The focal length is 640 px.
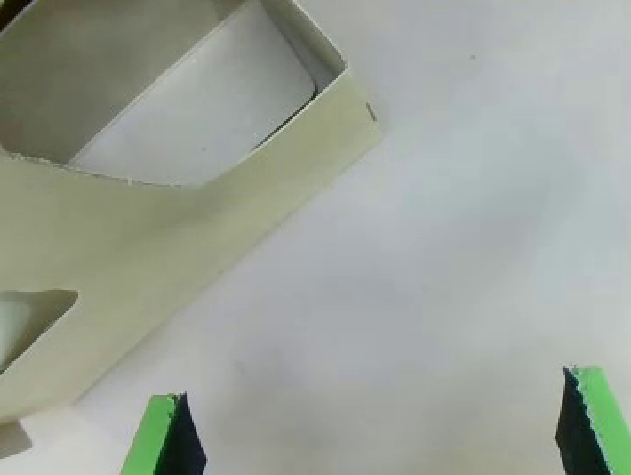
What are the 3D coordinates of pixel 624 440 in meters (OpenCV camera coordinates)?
(0.058, 0.039, 0.108)

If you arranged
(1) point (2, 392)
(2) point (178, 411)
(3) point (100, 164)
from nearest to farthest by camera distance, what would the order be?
1. (2) point (178, 411)
2. (1) point (2, 392)
3. (3) point (100, 164)

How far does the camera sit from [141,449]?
11.5cm

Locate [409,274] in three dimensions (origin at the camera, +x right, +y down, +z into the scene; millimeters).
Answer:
(35, 14, 240)

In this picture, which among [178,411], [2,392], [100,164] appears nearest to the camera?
[178,411]

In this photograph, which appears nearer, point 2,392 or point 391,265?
point 2,392

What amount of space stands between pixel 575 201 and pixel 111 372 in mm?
202

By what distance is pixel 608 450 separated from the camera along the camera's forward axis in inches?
4.16

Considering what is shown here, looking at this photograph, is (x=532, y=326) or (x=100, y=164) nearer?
(x=532, y=326)

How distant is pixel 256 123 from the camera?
0.843 ft

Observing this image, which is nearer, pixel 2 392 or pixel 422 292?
pixel 2 392

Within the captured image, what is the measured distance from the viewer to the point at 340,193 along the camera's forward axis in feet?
0.81

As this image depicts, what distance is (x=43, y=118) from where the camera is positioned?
24.8 cm

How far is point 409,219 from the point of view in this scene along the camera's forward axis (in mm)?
241

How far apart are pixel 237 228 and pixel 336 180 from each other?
46 mm

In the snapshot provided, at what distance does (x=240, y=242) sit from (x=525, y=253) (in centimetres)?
10.6

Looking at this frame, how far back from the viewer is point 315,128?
200 mm

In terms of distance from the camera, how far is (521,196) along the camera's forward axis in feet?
0.76

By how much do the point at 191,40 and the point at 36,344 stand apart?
0.458 ft

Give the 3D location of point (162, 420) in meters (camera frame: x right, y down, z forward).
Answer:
(-0.031, 0.037, 0.124)

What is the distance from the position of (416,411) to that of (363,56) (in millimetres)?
140

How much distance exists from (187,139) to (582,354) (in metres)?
0.18

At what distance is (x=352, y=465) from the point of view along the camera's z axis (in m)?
0.24
